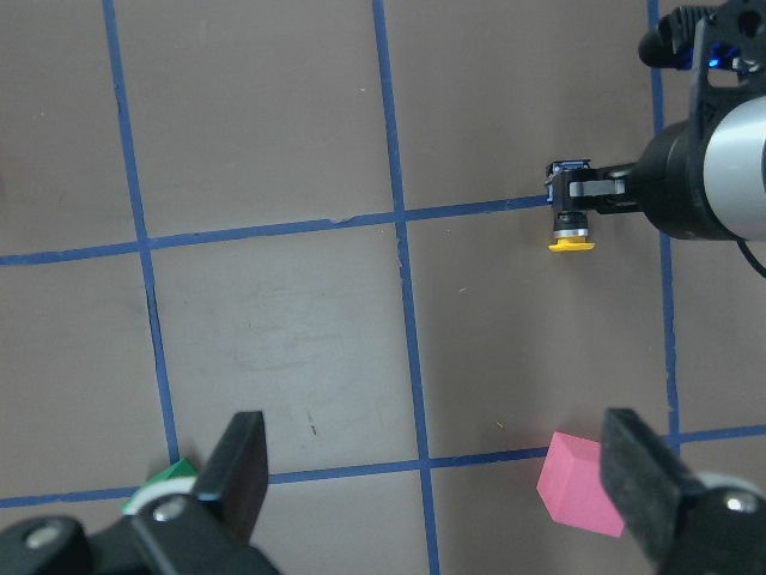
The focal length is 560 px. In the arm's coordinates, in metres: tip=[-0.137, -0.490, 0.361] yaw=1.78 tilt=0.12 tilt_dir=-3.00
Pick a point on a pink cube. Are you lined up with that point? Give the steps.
Pink cube: pixel (570, 490)
Spot straight below the gripper: (411, 294)
Error right in the image ≈ 0.130 m
Error up in the image ≈ -0.162 m
Image right, in the arm's axes = (cos(yaw), sin(yaw)) = (cos(1.78), sin(1.78)) = (-0.208, 0.978)
Image up, in the arm's axes = (-sin(yaw), cos(yaw)) = (-0.978, -0.208)
Move = error right · image right + error up · image up = 0.130 · (-0.208, 0.978) + (-0.162) · (-0.978, -0.208) = (0.131, 0.161) m
Target = tip + move = (-0.137, -0.490) + (0.131, 0.161) = (-0.006, -0.329) m
Length of the move = √(0.131² + 0.161²) = 0.208 m
Lined up (within 0.02 m)? 0.208 ≥ 0.02, so no
